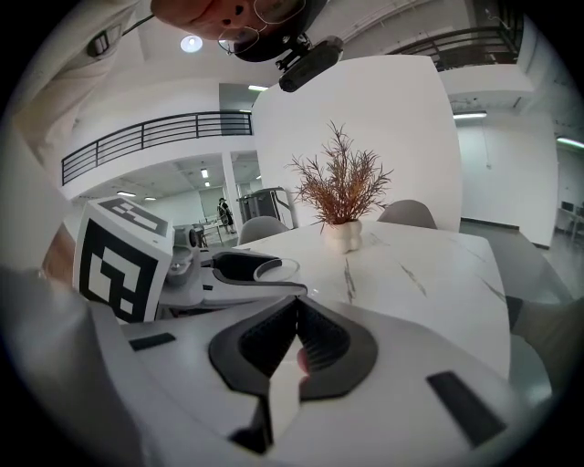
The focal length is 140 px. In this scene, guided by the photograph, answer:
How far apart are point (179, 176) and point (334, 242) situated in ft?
18.72

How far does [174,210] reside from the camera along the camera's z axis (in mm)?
4099

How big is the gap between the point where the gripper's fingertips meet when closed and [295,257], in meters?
0.26

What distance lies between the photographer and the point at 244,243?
0.78 metres

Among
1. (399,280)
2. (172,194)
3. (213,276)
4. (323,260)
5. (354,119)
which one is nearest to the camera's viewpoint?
(213,276)

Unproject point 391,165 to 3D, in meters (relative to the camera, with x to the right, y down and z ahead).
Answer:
(0.850, -0.579, 1.026)

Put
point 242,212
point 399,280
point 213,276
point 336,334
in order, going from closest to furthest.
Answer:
point 336,334 → point 213,276 → point 399,280 → point 242,212

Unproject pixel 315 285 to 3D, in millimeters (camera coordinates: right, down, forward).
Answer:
(36, 104, 247)

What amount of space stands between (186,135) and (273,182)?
3.02 m

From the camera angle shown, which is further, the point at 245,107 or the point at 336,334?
the point at 245,107

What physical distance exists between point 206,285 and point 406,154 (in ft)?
4.68

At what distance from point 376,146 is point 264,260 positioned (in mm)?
1450

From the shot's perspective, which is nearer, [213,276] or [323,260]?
[213,276]

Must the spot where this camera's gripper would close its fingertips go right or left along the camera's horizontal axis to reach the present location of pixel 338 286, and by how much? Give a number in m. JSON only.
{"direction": "right", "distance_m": 0.085}

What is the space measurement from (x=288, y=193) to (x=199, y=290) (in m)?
2.79

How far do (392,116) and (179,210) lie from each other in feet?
20.09

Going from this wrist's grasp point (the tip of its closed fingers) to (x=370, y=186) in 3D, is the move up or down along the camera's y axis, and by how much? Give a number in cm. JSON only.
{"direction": "up", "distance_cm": 15.0}

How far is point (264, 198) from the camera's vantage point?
253.0cm

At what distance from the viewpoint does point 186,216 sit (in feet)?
14.20

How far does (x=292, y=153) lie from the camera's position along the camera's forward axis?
2.22 metres

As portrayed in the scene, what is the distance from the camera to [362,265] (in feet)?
0.92

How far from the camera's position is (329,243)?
35.8 centimetres

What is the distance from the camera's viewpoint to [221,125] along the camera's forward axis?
3280 millimetres

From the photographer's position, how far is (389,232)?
1.433 feet

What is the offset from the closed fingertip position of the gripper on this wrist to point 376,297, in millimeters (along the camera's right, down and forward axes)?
(137, 56, 85)

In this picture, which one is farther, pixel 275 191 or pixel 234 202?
pixel 234 202

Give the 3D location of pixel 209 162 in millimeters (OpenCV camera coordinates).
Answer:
(-2763, -2162, 3741)
